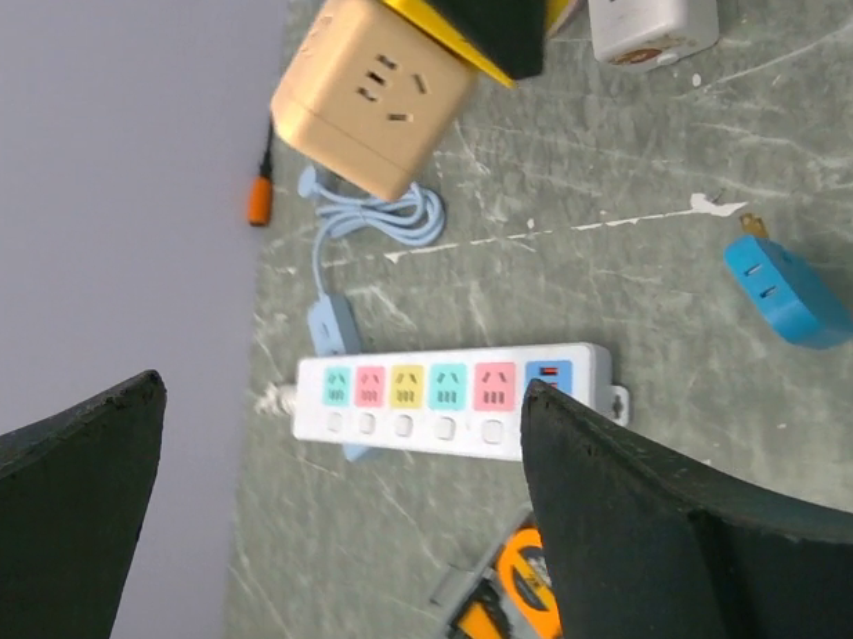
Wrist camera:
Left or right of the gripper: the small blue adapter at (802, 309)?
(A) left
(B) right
B
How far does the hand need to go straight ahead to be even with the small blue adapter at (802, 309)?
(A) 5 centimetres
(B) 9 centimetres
B
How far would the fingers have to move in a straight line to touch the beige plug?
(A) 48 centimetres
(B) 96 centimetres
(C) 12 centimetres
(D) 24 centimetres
C
